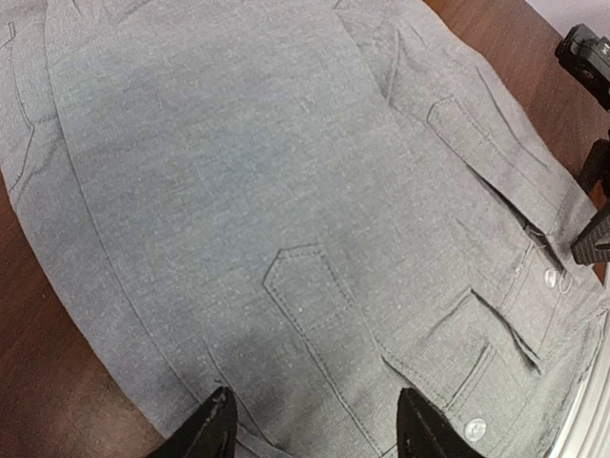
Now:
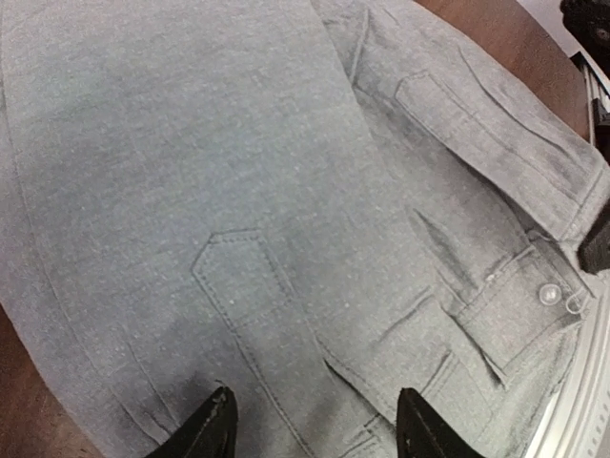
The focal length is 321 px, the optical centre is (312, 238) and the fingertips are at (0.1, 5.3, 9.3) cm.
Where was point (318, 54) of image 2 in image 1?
[357, 79]
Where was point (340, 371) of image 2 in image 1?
[395, 365]
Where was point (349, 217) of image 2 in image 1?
[396, 228]
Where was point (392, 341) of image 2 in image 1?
[438, 336]
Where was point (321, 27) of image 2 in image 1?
[357, 51]
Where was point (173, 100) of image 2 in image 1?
[230, 128]
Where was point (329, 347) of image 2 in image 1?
[385, 345]
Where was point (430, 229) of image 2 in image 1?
[467, 233]
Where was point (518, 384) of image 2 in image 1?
[549, 371]
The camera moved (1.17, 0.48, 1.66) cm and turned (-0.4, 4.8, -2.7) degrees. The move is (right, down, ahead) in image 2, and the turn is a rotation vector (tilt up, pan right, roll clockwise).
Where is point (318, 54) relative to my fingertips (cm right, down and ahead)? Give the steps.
Match in image 1: (357, 79)
Lens distortion: too large to triangulate
Depth: about 14.3 cm
Right of the camera: about 0.3 cm
Down from the camera: about -9.2 cm
From the fingertips = (right, down, depth) - fingertips = (0.3, -9.2, 14.3) - (0.1, 5.3, 9.3) = (0.2, -14.5, 5.0) cm
Would closing now pinch that exact spot? no
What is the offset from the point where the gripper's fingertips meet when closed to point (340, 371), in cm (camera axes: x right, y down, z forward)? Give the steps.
Match in image 1: (395, 365)
Lens distortion: too large to triangulate
Depth: about 11.7 cm
Right of the camera: about 1.1 cm
Down from the camera: about 5.1 cm
From the fingertips = (right, down, depth) - fingertips = (1.1, 5.1, 11.7) - (0.1, 5.3, 9.3) = (1.0, -0.2, 2.4) cm
Would closing now pinch that exact spot? no
